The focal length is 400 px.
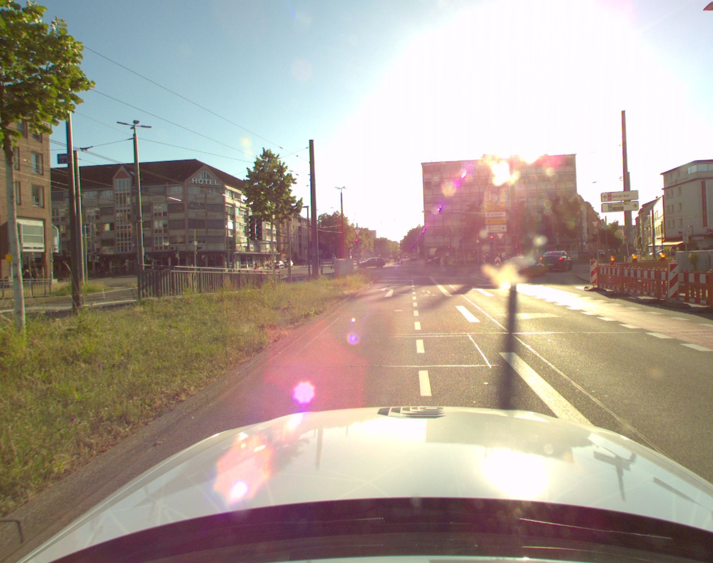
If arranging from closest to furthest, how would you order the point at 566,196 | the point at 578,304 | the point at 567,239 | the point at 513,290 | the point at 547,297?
1. the point at 578,304
2. the point at 547,297
3. the point at 513,290
4. the point at 566,196
5. the point at 567,239

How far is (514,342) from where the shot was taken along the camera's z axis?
679 cm

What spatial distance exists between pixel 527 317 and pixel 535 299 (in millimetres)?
4291

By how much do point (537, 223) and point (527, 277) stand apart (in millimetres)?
46072

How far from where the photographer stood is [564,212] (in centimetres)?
6453

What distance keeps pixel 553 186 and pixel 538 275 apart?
52972 mm

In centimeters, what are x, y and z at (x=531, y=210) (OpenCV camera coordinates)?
(3300, -1315, 7230)

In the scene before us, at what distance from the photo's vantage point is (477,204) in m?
74.2

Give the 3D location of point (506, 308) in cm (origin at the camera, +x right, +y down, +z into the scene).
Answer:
(430, 78, 1127)

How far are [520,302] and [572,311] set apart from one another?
214cm

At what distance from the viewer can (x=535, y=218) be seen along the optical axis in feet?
217

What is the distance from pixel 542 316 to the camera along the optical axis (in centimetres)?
965

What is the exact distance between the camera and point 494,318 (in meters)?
9.50

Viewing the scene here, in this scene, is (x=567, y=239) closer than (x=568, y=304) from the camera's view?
No

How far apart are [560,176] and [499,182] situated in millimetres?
11321

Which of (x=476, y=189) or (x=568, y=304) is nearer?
(x=568, y=304)

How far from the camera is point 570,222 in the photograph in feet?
213

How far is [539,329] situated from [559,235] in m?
67.9

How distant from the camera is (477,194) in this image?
73963 millimetres

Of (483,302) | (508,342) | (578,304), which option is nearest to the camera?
(508,342)

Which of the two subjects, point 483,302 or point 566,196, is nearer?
point 483,302

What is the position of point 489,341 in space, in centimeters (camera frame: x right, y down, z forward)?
(230, 104, 685)

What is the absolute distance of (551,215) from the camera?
65830 mm
